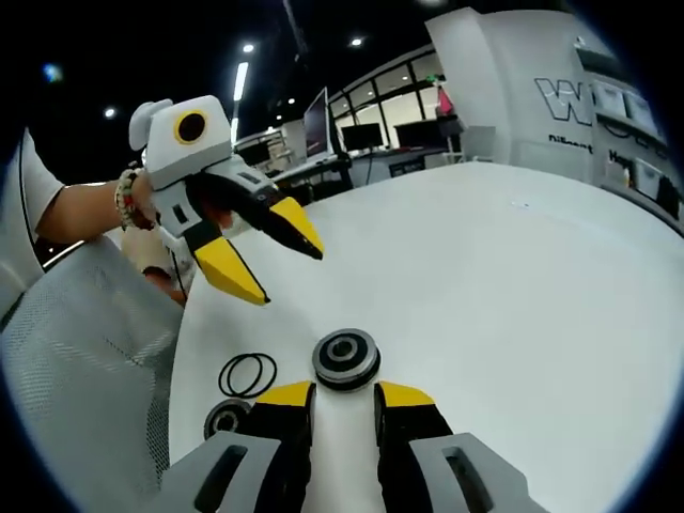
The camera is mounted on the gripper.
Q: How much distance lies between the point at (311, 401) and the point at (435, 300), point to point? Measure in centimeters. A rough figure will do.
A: Approximately 14 centimeters.
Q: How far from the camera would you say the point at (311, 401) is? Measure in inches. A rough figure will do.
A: Around 3 inches.
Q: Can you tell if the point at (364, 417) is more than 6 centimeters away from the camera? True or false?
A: true
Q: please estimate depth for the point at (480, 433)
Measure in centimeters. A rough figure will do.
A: 8 centimeters, roughly.
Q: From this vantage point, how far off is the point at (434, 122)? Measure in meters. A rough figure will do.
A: The point at (434, 122) sits about 2.25 meters away.
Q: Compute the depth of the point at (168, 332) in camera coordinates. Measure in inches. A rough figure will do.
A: Approximately 9 inches.
